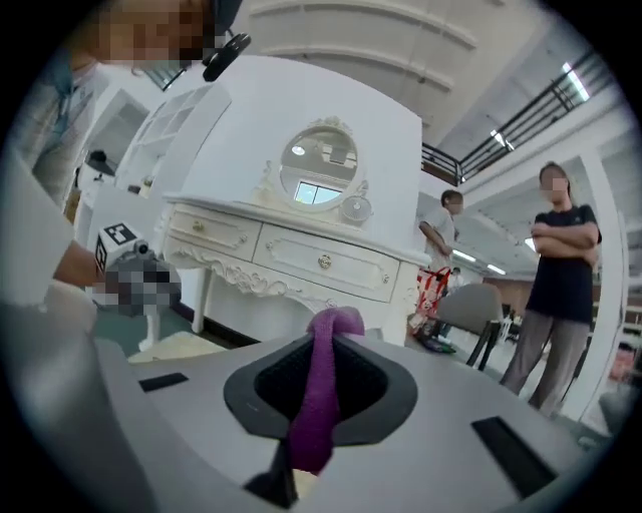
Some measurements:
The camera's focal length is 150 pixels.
<question>Along the camera's optical axis, how much farther is the spot at pixel <232, 327> than the spot at pixel <324, 339>?
A: 73 centimeters
B: 131 centimeters</question>
<answer>A</answer>
<question>camera to the spot at pixel <257, 342> distance pls
A: 128 centimeters
B: 202 centimeters
C: 82 centimeters</question>
<answer>C</answer>
<question>How far away does the spot at pixel <221, 350> sit from the point where this was shot?
A: 26 centimeters
B: 49 centimeters
C: 7 centimeters
D: 13 centimeters</question>
<answer>A</answer>
<question>From the camera, how far is the spot at pixel <254, 195>?
A: 131 centimeters
B: 80 centimeters
C: 215 centimeters
D: 49 centimeters</question>
<answer>B</answer>
<question>Estimate depth: the spot at pixel <459, 260>.
A: 731 centimeters
B: 127 centimeters
C: 228 centimeters
D: 409 centimeters</question>
<answer>D</answer>
<question>depth of the spot at pixel <212, 348>
A: 25 centimeters
B: 52 centimeters
C: 6 centimeters
D: 12 centimeters</question>
<answer>A</answer>
<question>Please determine how far apart the spot at pixel <232, 327> and the spot at pixel <254, 195> are.
A: 82 centimeters
B: 52 centimeters</question>
<answer>A</answer>
<question>Checking: how far is the spot at pixel <324, 339> from the spot at pixel <221, 350>?
A: 30 centimeters
B: 19 centimeters
C: 12 centimeters</question>
<answer>A</answer>
